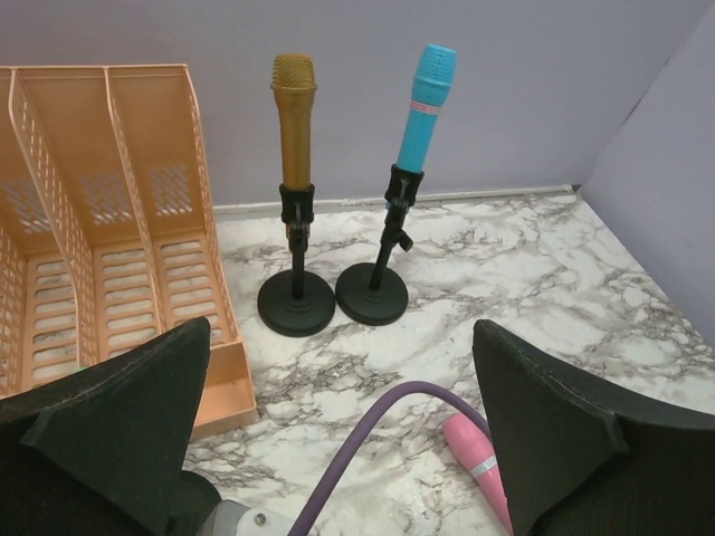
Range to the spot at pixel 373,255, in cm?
Around 73.5 centimetres.

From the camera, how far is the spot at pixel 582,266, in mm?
That's 812 millimetres.

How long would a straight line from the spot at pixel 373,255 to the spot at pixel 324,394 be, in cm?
26.4 centimetres

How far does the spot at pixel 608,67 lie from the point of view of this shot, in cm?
Maybe 75.9 centimetres.

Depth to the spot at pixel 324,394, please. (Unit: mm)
Estimated at 561 millimetres.

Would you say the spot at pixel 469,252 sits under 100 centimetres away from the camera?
Yep.

